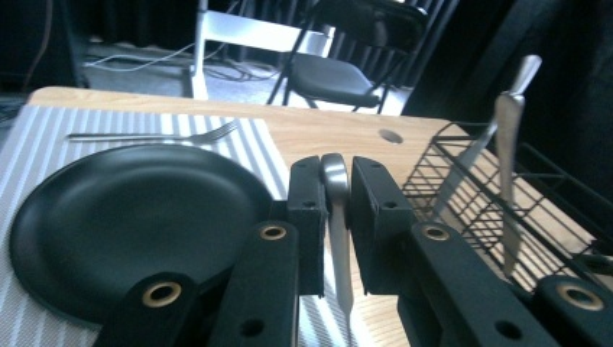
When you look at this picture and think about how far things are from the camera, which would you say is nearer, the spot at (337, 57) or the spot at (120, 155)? The spot at (120, 155)
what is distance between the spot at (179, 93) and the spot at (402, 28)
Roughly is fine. ~1.2m
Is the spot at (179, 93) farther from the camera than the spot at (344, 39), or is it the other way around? The spot at (344, 39)
